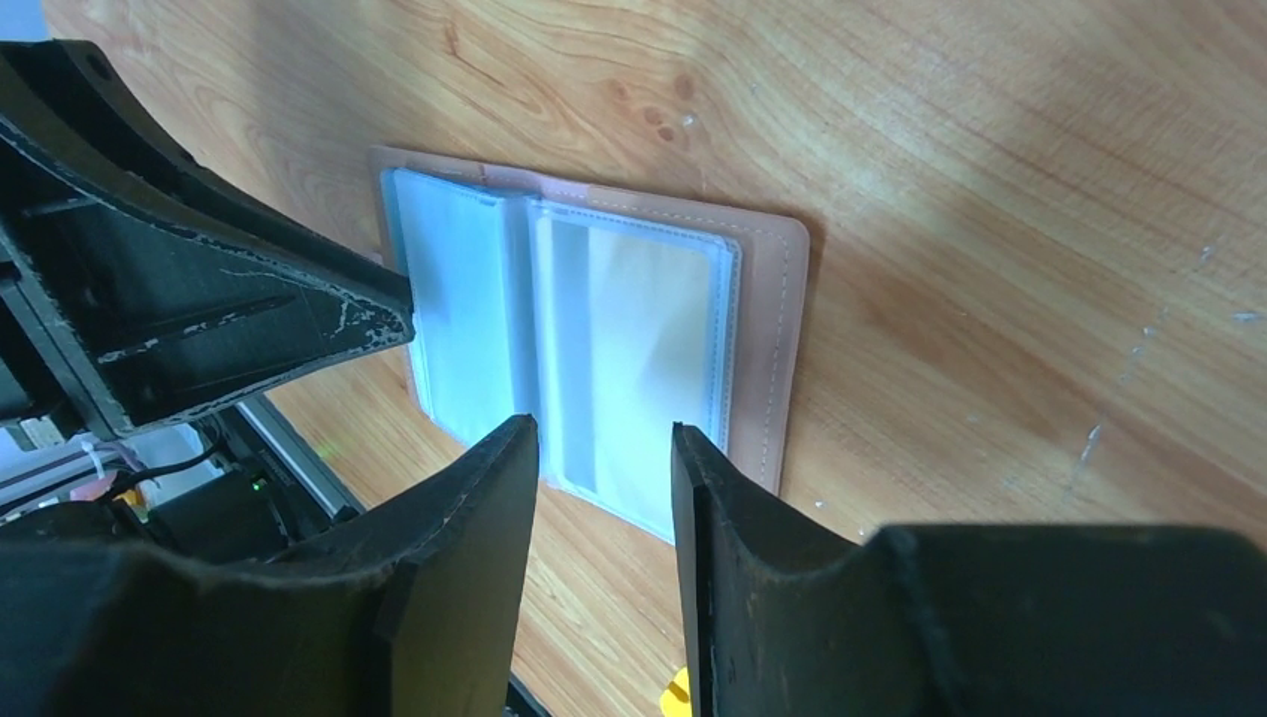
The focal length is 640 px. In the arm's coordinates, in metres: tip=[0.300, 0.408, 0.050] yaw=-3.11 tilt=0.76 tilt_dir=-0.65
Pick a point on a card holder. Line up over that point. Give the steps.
Card holder: pixel (578, 299)
Going straight down, the gripper lands at: (669, 386)
Error right in the image: about -0.030 m
Error up in the image: about 0.019 m
Image right, in the arm's axes = (cos(yaw), sin(yaw)) = (cos(-3.11), sin(-3.11)) = (-1.000, -0.032)
Image up, in the arm's axes = (-sin(yaw), cos(yaw)) = (0.032, -1.000)
Move = error right * image right + error up * image up = -0.030 * (-1.000, -0.032) + 0.019 * (0.032, -1.000) = (0.031, -0.018) m
New position = tip + move = (0.300, 0.408) + (0.031, -0.018) = (0.331, 0.390) m
Length of the move = sqrt(0.031^2 + (-0.018)^2) = 0.036 m
Lined up to begin with (within 0.02 m)? 0.036 >= 0.02, so no
